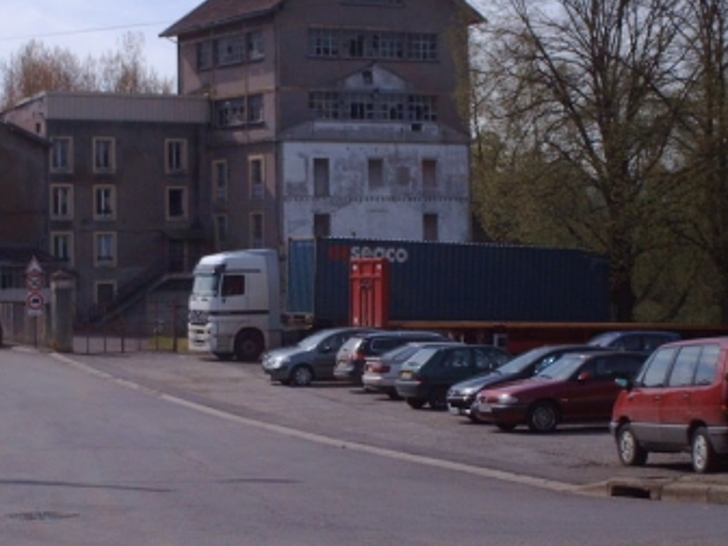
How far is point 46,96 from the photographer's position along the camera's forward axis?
257 ft

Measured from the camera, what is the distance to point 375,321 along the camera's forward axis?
151ft

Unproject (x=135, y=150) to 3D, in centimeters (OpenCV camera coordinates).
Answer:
(-1237, -663, 7896)

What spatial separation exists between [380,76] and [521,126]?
2394 centimetres

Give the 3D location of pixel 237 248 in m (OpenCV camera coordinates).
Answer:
(-6.67, -1.32, 77.02)

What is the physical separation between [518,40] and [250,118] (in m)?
26.8

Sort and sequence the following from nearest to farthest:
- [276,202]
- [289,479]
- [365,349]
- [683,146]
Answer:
1. [289,479]
2. [365,349]
3. [683,146]
4. [276,202]

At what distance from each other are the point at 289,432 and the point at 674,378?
10.2 metres

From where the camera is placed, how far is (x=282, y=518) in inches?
581

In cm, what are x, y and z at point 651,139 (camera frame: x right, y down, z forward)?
(980, -456, 5035)

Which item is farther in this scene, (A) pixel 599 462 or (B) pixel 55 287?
(B) pixel 55 287

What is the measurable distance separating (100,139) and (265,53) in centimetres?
1086

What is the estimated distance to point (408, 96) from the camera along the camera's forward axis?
249 ft

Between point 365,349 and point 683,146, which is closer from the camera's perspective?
point 365,349

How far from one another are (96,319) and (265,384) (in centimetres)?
3705

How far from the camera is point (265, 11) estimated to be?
242 ft

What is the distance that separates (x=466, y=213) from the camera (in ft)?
256

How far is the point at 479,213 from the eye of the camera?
56.1 metres

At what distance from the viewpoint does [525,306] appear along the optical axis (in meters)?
49.7

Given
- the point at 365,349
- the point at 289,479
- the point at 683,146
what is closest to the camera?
the point at 289,479

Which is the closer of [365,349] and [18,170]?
[365,349]

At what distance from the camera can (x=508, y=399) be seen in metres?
27.2

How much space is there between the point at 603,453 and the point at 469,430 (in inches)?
203
